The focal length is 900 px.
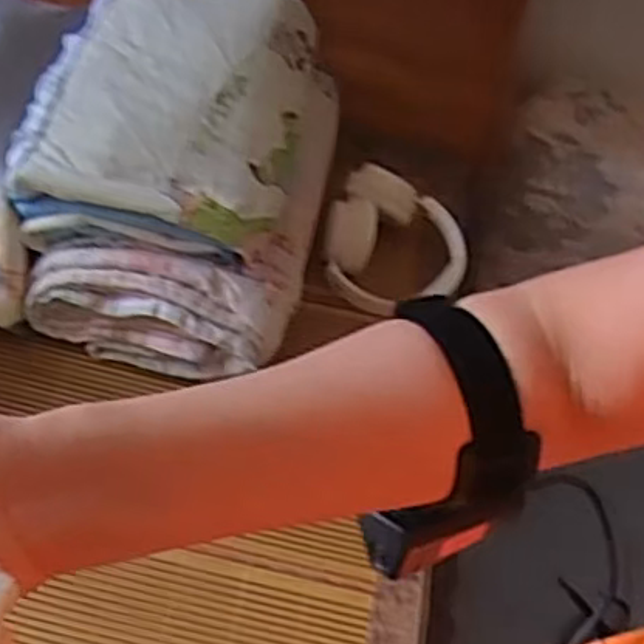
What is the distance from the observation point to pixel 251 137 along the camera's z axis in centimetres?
96.4

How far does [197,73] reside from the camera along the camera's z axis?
0.977 m

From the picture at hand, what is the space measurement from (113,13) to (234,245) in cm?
35.4

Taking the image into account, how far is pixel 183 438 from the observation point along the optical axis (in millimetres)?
298

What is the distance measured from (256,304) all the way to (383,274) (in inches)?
9.31

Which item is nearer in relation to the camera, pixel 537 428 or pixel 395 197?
pixel 537 428

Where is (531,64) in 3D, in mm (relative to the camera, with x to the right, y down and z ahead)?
(273, -339, 1274)

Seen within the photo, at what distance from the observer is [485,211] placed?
50.23 inches

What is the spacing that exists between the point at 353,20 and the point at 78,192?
1.556 feet

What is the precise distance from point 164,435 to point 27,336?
2.197 ft

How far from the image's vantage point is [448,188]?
125.7 cm

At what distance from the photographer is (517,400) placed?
34.4 cm

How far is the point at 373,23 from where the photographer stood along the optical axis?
3.849 feet

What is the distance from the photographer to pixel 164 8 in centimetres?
103.4

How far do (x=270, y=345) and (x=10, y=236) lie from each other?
0.291 metres

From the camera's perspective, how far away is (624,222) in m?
1.296

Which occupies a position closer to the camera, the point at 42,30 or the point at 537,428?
the point at 537,428

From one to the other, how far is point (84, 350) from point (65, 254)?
3.98 inches

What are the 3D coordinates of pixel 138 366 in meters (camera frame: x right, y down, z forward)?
(-0.193, 0.047, 0.924)

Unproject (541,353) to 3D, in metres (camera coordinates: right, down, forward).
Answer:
(0.079, 0.013, 0.343)
